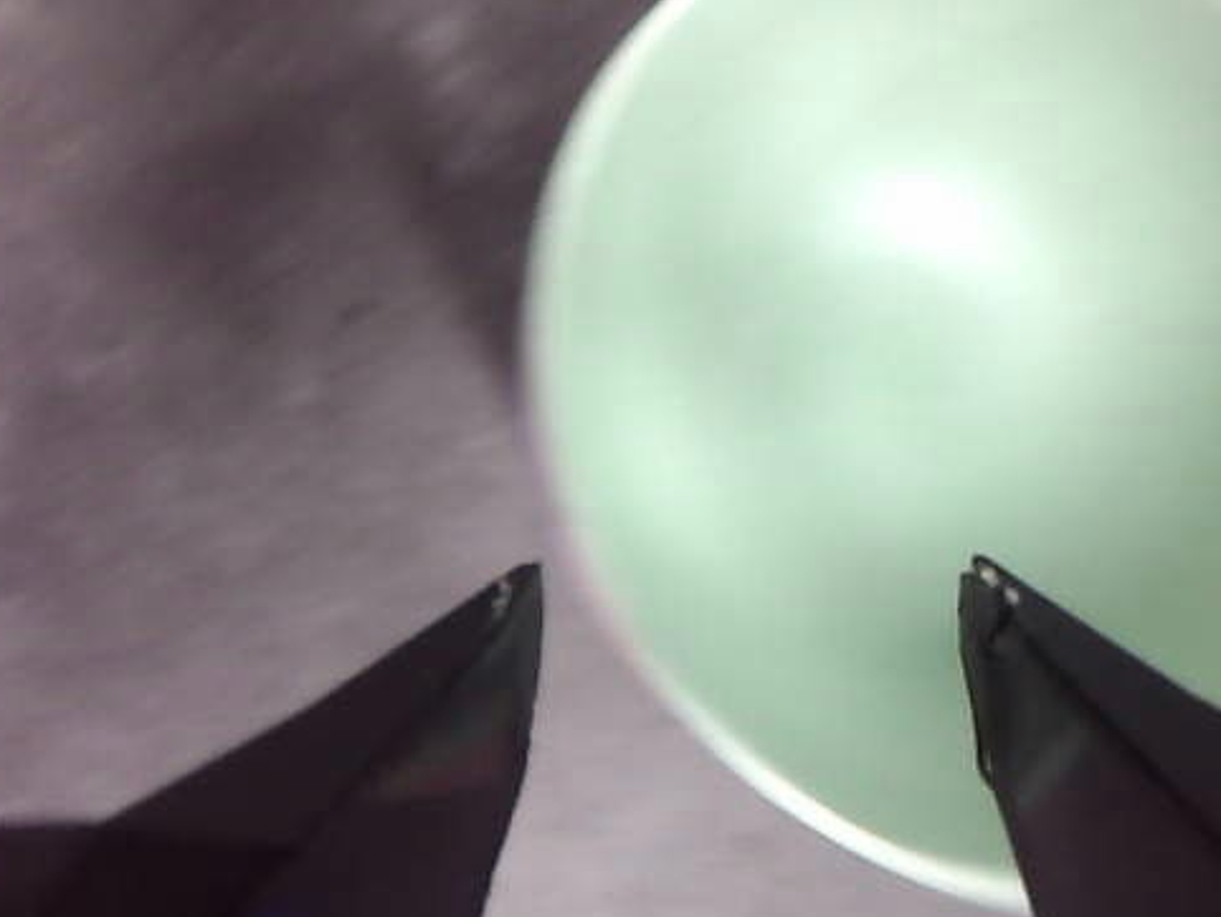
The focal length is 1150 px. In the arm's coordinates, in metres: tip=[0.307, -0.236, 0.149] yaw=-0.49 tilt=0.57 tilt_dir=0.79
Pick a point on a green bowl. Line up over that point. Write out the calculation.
Green bowl: pixel (991, 219)
Spot straight below the gripper: (648, 591)
Offset right in the picture ≈ 0.071 m
Offset up in the picture ≈ 0.080 m
Picture right, in the arm's axes = (cos(yaw), sin(yaw)) = (cos(-0.49), sin(-0.49)) = (0.882, -0.471)
Picture up, in the arm's axes = (-sin(yaw), cos(yaw)) = (0.471, 0.882)
Move = offset right · picture right + offset up · picture up = 0.071 · (0.882, -0.471) + 0.080 · (0.471, 0.882) = (0.100, 0.037) m
Goal = tip + move = (0.307, -0.236) + (0.100, 0.037) = (0.407, -0.199) m
Distance to move = √(0.100² + 0.037²) = 0.107 m
Lined up already (within 0.02 m)? 0.107 ≥ 0.02, so no
